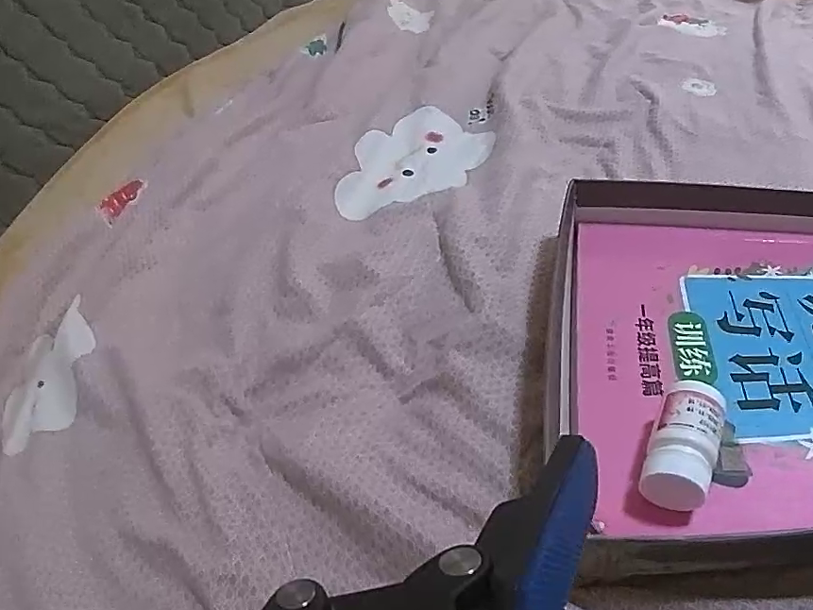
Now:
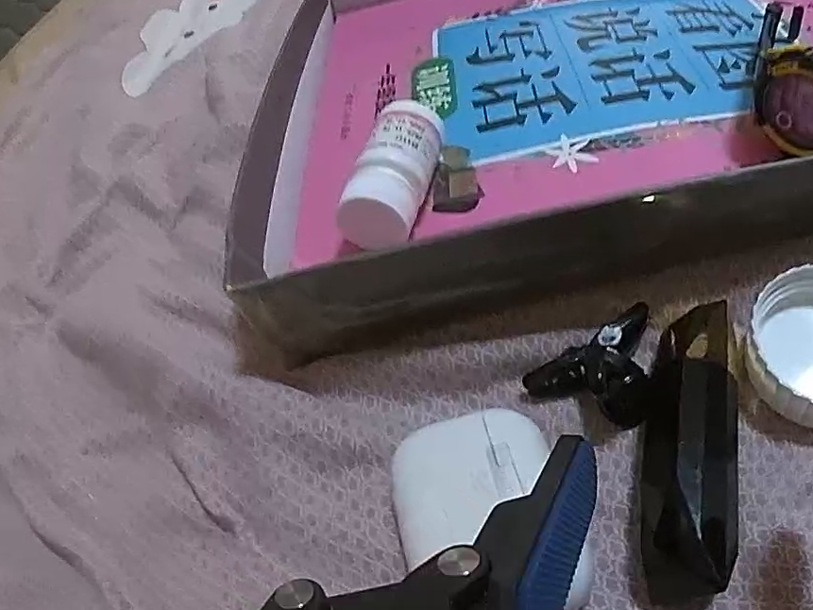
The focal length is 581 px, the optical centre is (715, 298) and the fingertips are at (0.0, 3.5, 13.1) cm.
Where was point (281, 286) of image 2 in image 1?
[612, 544]
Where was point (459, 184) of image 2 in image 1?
[730, 458]
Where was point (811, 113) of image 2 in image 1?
out of view
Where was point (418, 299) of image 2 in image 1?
[710, 565]
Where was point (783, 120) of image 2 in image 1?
out of view
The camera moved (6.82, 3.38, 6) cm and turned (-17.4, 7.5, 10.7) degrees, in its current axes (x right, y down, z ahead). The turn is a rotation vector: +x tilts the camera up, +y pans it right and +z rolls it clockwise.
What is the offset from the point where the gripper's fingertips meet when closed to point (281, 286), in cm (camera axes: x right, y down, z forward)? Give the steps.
In image 1: (612, 544)
Lens distortion: too large to triangulate
Depth by eye ≈ 12.1 cm
Right of the camera ≈ -11.4 cm
Down from the camera ≈ -0.3 cm
From the fingertips = (right, down, depth) - fingertips = (-11.4, -0.3, 12.1) - (0.0, 3.5, 13.1) = (-11.4, -3.8, -1.0) cm
Is that point where the fingertips would close? no
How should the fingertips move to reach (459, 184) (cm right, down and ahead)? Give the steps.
In image 1: (730, 458)
Lens distortion: too large to triangulate
Depth by eye ≈ 18.4 cm
Right of the camera ≈ -8.8 cm
Down from the camera ≈ -3.9 cm
From the fingertips = (right, down, depth) - fingertips = (-8.8, -3.9, 18.4) - (0.0, 3.5, 13.1) = (-8.8, -7.4, 5.3) cm
Is that point where the fingertips would close? no
